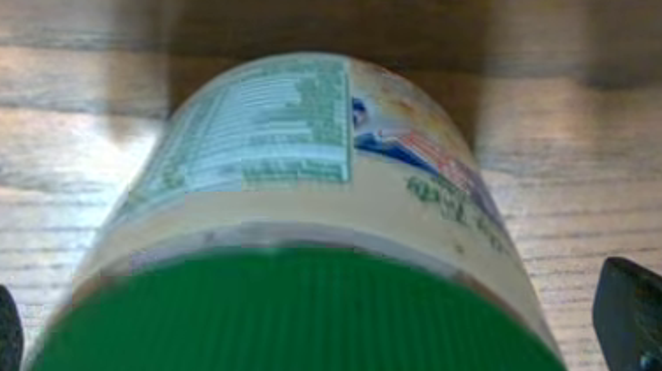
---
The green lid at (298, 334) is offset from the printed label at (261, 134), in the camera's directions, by 0.005 metres to the right, 0.016 metres down and 0.026 metres back.
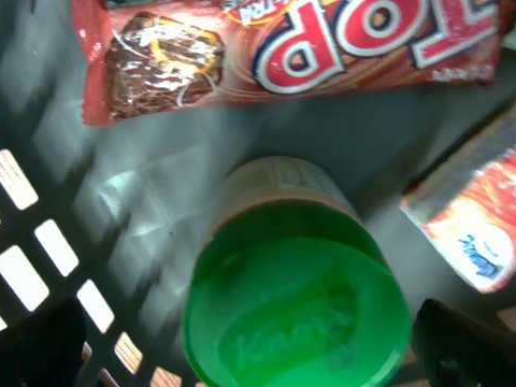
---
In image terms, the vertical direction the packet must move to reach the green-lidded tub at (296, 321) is down.
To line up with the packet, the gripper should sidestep left.
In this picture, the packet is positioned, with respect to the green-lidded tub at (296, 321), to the left.
